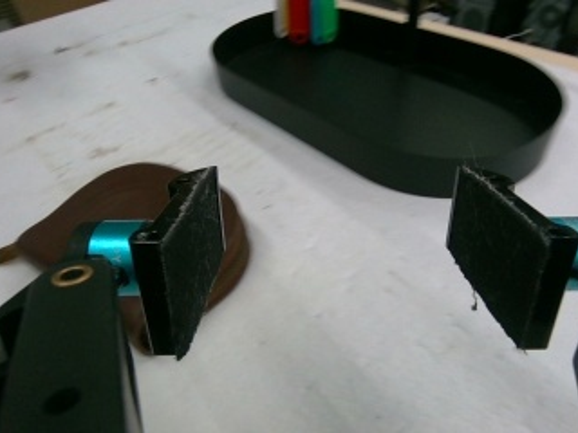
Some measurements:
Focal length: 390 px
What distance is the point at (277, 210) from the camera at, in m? approximately 0.235m
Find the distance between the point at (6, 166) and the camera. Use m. approximately 0.299m
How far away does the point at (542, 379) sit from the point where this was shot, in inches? approximately 5.9in
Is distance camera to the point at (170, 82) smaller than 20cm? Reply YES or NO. NO
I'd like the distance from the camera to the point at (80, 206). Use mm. approximately 214mm
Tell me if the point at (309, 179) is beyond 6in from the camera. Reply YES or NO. YES
